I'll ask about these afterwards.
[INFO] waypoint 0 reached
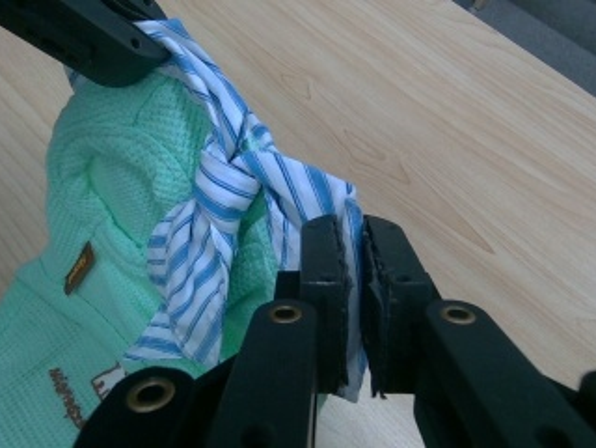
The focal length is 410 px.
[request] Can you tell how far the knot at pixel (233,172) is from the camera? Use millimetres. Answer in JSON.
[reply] {"answer_mm": 100}
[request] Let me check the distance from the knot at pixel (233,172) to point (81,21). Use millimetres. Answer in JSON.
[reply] {"answer_mm": 58}
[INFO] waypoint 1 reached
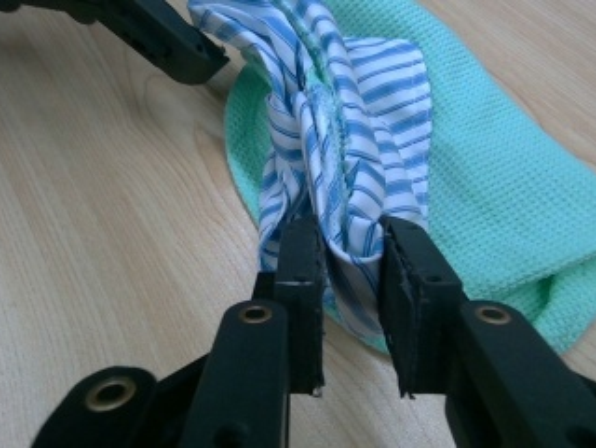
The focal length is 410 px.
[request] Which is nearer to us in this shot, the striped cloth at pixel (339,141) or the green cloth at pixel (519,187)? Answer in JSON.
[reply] {"answer": "striped cloth"}
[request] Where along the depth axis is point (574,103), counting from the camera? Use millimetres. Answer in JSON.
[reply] {"answer_mm": 184}
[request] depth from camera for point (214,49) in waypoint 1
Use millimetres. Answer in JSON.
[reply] {"answer_mm": 161}
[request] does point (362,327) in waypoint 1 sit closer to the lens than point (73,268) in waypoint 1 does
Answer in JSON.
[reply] {"answer": true}
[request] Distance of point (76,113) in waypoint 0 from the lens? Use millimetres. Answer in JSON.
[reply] {"answer_mm": 129}
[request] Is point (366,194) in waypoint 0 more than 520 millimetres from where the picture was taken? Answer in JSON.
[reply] {"answer": false}
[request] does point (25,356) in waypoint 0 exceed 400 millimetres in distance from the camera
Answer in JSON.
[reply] {"answer": false}
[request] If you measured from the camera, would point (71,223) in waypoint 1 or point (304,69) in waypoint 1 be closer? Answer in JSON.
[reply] {"answer": "point (304,69) in waypoint 1"}
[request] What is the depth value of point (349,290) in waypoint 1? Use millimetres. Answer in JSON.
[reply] {"answer_mm": 96}
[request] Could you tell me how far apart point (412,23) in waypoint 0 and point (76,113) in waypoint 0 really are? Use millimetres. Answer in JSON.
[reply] {"answer_mm": 312}
